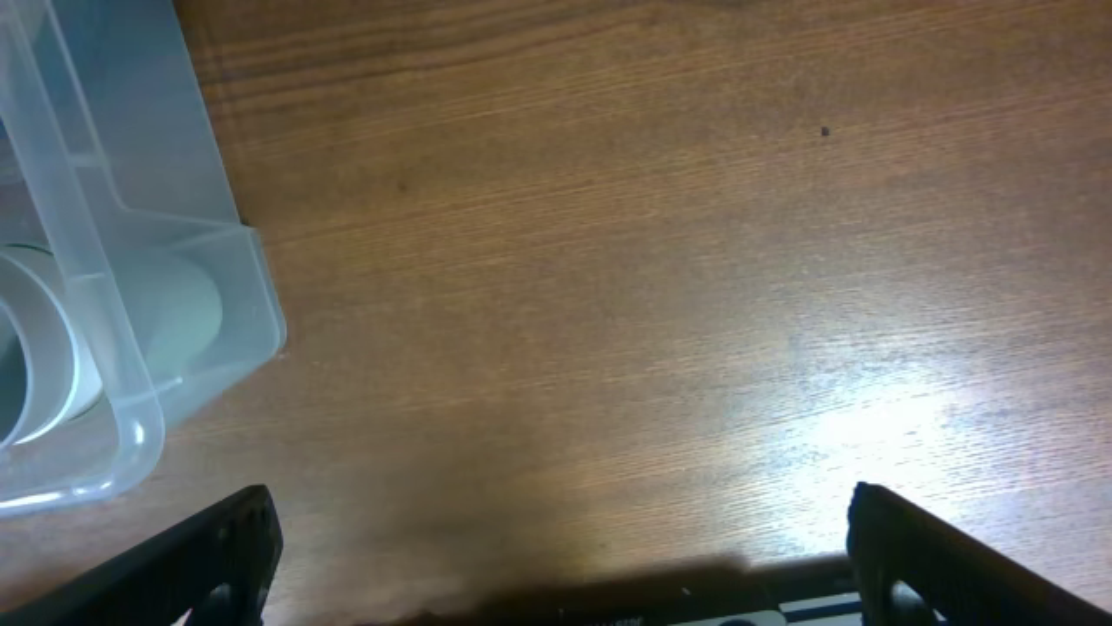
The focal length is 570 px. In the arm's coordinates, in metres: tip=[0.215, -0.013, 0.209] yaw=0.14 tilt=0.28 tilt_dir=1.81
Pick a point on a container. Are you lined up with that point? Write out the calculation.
Container: pixel (125, 209)
Going straight down, the gripper lands at: (565, 317)
Offset right in the picture ≈ -0.234 m
Offset up in the picture ≈ 0.058 m
Picture right, in the arm's axes = (cos(yaw), sin(yaw)) = (cos(0.14), sin(0.14)) = (0.990, 0.140)
Picture up, in the arm's axes = (-sin(yaw), cos(yaw)) = (-0.140, 0.990)
Move = offset right * picture right + offset up * picture up = -0.234 * (0.990, 0.140) + 0.058 * (-0.140, 0.990) = (-0.240, 0.025) m
New position = tip + move = (0.215, -0.013) + (-0.240, 0.025) = (-0.025, 0.012) m
Distance to move = sqrt((-0.240)^2 + 0.025^2) = 0.241 m
Lined up (within 0.02 m)? 0.241 >= 0.02, so no
